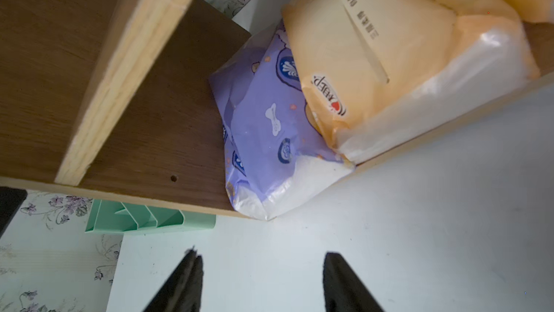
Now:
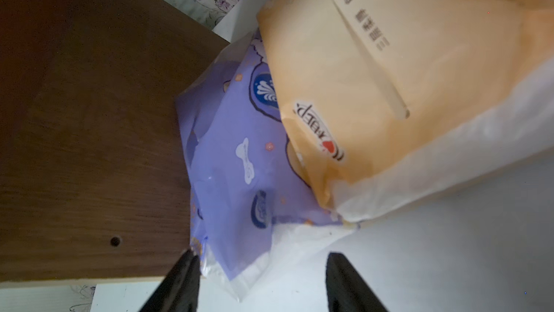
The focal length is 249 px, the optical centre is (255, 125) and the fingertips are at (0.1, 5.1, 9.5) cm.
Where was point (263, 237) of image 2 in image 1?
[288, 168]
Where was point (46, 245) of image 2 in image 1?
[132, 174]
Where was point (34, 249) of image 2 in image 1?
[125, 175]
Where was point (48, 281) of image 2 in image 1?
[135, 197]
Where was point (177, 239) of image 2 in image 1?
[214, 183]
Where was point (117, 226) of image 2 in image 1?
[174, 168]
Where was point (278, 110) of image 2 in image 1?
[299, 82]
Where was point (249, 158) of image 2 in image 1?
[276, 117]
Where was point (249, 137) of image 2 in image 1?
[276, 102]
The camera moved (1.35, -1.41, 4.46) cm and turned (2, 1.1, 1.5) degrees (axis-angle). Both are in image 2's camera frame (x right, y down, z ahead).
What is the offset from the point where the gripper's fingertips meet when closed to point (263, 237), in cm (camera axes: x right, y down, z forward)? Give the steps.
Same point in image 1: (288, 168)
Lens distortion: small
With the camera's turn undone = (288, 168) rotated by (-2, -1.1, -1.5) degrees = (285, 176)
Shift in y = 176 - 237 = -61 px
Pixels from centre = 176 - 125 = 51 px
Depth = (focal length * move down - pixels from centre * move ahead) / shift = (249 * (-1.41) - 51 * 4.46) / (-61) = (-351.09 - 227.46) / (-61) = -578.55 / (-61) = 9.5 cm
Right of the camera ≈ 0.3 cm
Down from the camera ≈ 4.0 cm
Offset = (right, down, depth) - fingertips = (0.3, 4.0, 9.5) - (0.1, 5.1, 9.5) = (0.2, -1.1, 0.0) cm
Would the fingertips close on that exact spot? yes
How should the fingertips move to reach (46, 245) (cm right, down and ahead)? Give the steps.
Same point in image 1: (132, 174)
Lens distortion: small
With the camera's turn undone = (132, 174) rotated by (-2, -1.1, -1.5) degrees = (126, 187)
Shift in x = 126 - 46 = 80 px
Pixels from centre = 126 - 255 = -129 px
Depth = (focal length * move right - pixels from centre * move ahead) / shift = (249 * 1.35 - (-129) * 4.46) / 80 = (336.15 - (-575.34)) / 80 = 911.49 / 80 = 11.4 cm
Right of the camera ≈ -9.6 cm
Down from the camera ≈ 5.2 cm
Offset = (right, down, depth) - fingertips = (-9.6, 5.2, 11.4) - (0.1, 5.1, 9.5) = (-9.7, 0.1, 1.9) cm
Would the fingertips close on that exact spot? no
